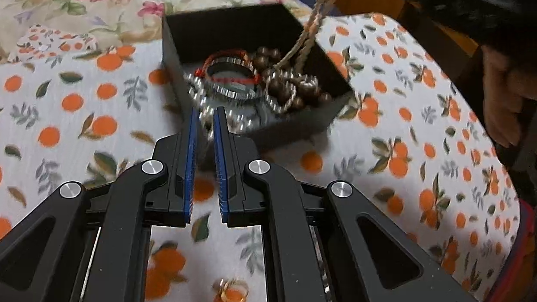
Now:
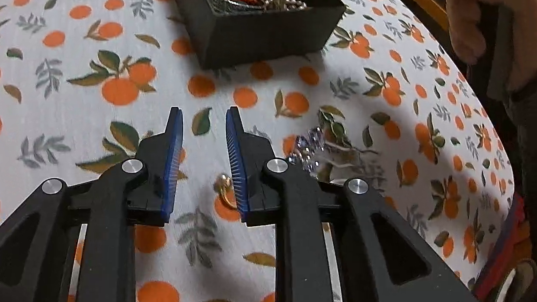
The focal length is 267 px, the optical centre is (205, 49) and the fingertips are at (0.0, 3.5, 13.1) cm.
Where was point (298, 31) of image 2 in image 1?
[302, 123]
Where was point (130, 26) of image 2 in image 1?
[124, 121]
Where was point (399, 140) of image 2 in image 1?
[401, 215]
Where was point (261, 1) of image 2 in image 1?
[263, 80]
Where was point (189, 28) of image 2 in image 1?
[185, 123]
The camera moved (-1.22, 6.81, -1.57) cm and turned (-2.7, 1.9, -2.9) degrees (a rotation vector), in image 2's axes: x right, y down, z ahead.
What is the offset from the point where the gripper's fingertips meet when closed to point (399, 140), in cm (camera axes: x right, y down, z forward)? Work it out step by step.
In image 1: (401, 215)
Lens distortion: too large to triangulate
Depth ~ 18.4 cm
Right of the camera ~ 17.6 cm
Down from the camera ~ 8.3 cm
Offset = (right, down, depth) - fingertips = (17.6, 8.3, 18.4) - (0.0, 3.5, 13.1) = (17.6, 4.8, 5.3) cm
Would the fingertips close on that exact spot? no
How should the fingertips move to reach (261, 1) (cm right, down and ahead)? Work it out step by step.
In image 1: (263, 80)
Lens distortion: small
With the camera's turn undone = (263, 80) rotated by (2.7, -1.9, 2.9) degrees = (252, 70)
Parallax in y = 70 - 1 = 69 px
Pixels from centre = 70 - 49 = 21 px
Depth = (focal length * move down - pixels from centre * move ahead) / parallax = (267 * 6.81 - 21 * (-1.57)) / 69 = (1818.27 - (-32.97)) / 69 = 1851.24 / 69 = 26.8 cm
Right of the camera ~ 5.8 cm
Down from the camera ~ -4.9 cm
Offset = (right, down, depth) - fingertips = (5.8, -4.9, 26.8) - (0.0, 3.5, 13.1) = (5.8, -8.4, 13.7) cm
Would the fingertips close on that exact spot? no
